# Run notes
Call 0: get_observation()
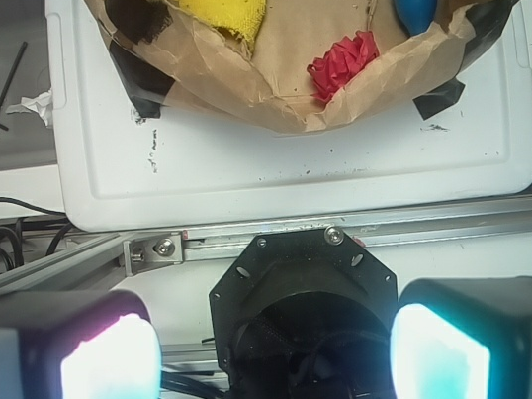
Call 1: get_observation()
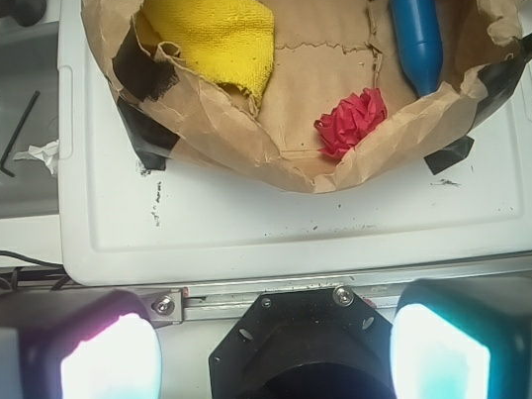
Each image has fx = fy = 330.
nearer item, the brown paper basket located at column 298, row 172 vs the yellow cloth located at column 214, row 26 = brown paper basket
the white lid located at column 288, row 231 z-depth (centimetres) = 25.4
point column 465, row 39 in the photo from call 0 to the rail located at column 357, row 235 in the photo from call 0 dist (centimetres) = 16.1
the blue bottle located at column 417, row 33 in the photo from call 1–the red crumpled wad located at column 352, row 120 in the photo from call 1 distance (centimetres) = 9.2
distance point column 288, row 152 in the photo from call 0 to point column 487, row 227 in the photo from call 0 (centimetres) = 17.7
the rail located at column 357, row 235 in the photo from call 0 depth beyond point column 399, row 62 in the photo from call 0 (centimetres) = 12.6
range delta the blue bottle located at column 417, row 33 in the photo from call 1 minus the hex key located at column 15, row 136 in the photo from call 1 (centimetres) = -8.9
